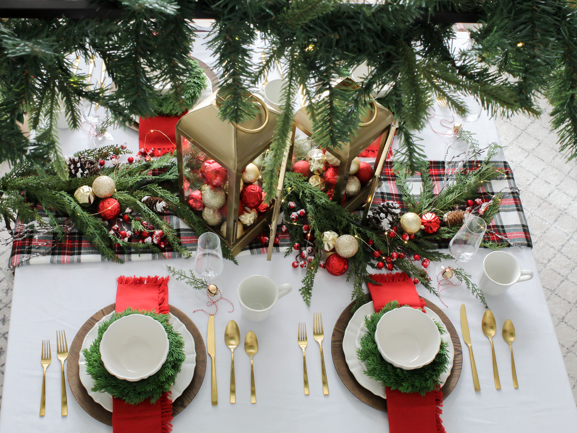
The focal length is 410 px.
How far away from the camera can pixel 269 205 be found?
1.09m

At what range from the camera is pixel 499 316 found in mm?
1018

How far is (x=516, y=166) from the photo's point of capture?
7.14 feet

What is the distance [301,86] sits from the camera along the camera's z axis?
1.80 ft

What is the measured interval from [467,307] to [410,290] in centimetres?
15

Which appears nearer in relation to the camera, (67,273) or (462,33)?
(67,273)

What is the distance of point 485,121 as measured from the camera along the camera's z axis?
4.39 feet

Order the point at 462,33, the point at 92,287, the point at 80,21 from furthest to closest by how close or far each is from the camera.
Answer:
1. the point at 462,33
2. the point at 92,287
3. the point at 80,21

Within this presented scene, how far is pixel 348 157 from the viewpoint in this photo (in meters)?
0.98

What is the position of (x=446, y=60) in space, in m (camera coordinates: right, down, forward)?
(0.21, -0.21, 0.55)

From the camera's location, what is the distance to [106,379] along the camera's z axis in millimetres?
809

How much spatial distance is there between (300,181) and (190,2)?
2.18 ft

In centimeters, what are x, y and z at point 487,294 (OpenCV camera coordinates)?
(50, 20, 105)

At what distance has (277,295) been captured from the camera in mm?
943

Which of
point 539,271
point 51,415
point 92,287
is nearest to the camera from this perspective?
point 51,415

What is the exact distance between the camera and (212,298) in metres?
1.00

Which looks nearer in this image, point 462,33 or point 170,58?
point 170,58

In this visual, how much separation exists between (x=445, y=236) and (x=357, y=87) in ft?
2.05

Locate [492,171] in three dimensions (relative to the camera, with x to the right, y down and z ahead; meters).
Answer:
(0.59, -0.13, 1.20)

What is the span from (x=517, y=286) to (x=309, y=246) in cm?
54

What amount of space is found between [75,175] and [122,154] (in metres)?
0.14

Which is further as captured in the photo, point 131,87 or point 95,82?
point 95,82

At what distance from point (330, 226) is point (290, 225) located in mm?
108
